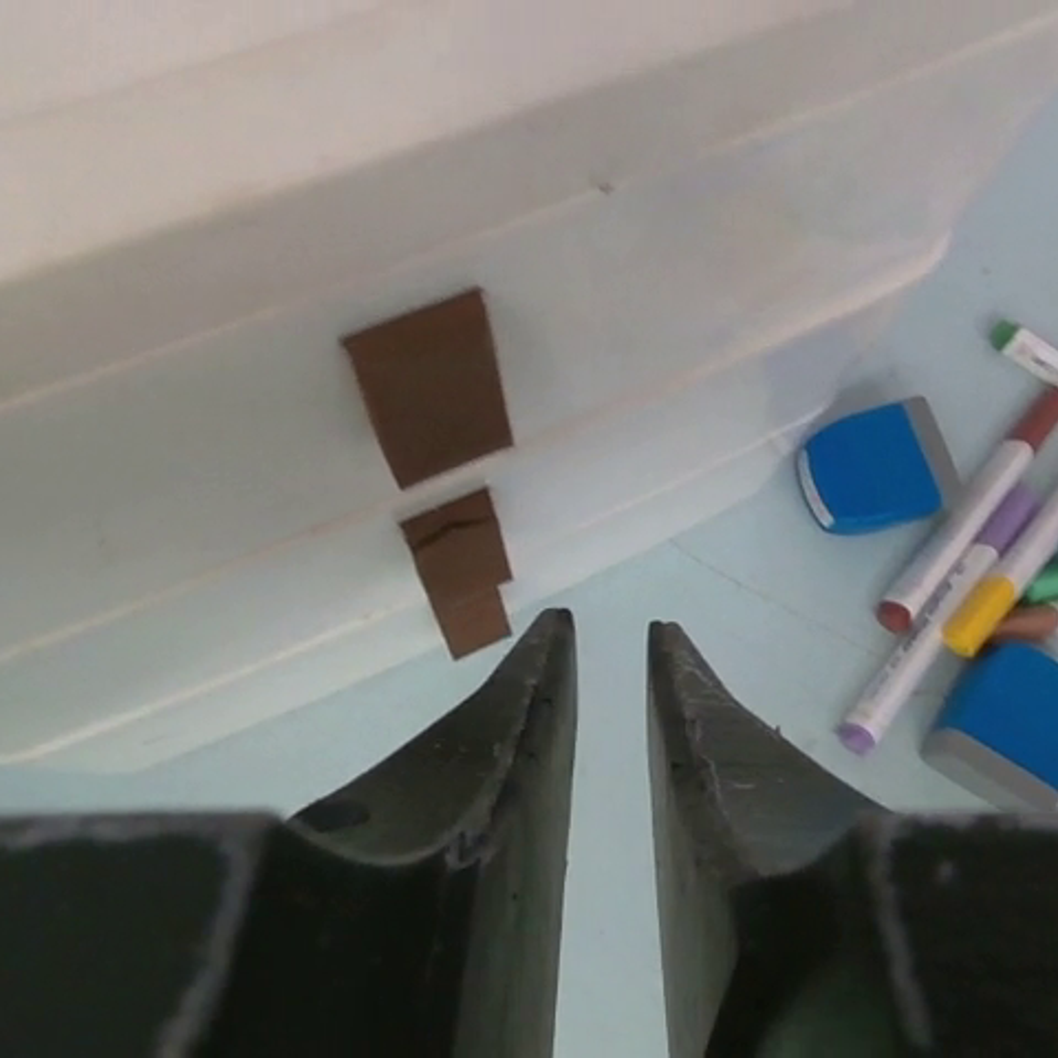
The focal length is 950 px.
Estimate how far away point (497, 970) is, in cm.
6.7
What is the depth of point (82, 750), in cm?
24.9
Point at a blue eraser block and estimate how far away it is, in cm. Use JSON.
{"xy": [1001, 743], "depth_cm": 31.8}
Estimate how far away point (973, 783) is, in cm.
32.7
